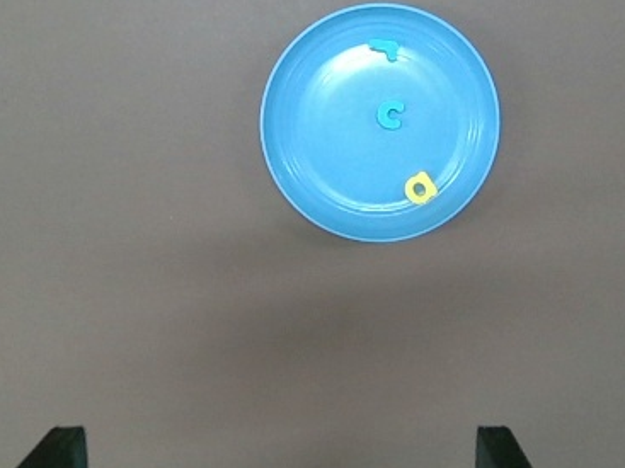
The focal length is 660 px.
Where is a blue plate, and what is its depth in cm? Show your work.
Position in the image: (317, 136)
Endpoints: (259, 123), (499, 123)
Span in the image = 499 − 259 = 240 px
Physical span ≈ 19.9 cm
Distance from the camera = focal length × physical span / span in the image = 660 × 19.9 / 240 = 54.7 cm
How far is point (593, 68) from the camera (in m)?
0.559
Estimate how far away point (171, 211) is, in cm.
58.6
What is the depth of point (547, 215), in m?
0.581
